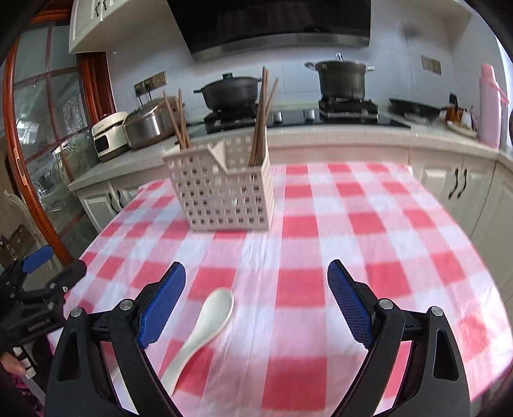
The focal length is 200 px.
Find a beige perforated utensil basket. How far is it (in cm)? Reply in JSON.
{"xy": [221, 194], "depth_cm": 28.7}
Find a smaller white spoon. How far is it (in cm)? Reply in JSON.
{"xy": [218, 306], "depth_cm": 19.9}
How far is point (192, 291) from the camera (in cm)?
23.6
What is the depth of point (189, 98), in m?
0.988
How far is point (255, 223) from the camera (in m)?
0.309
